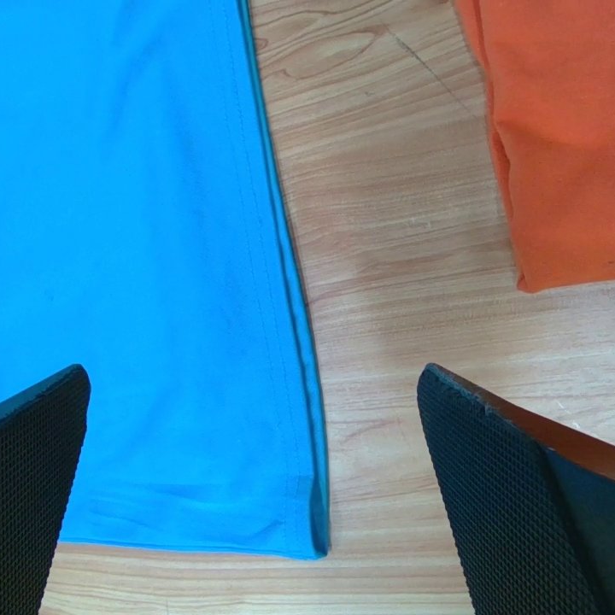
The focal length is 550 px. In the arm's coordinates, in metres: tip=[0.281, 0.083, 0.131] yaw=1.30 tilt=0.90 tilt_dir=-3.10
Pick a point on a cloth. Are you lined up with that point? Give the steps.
Cloth: at (2, 207)
Spot straight below the gripper: (351, 330)
Offset right in the image ≈ -0.214 m
Offset up in the image ≈ 0.070 m
Image right, in the arm's axes = (cos(yaw), sin(yaw)) = (cos(1.30), sin(1.30)) = (0.267, 0.964)
Image up, in the arm's axes = (-sin(yaw), cos(yaw)) = (-0.964, 0.267)
Move = offset right * image right + offset up * image up = -0.214 * (0.267, 0.964) + 0.070 * (-0.964, 0.267) = (-0.125, -0.188) m
Goal = tip + move = (0.281, 0.083) + (-0.125, -0.188) = (0.156, -0.105) m
Length of the move = sqrt((-0.125)^2 + (-0.188)^2) = 0.226 m
Lined up (within 0.02 m)? 0.226 >= 0.02, so no
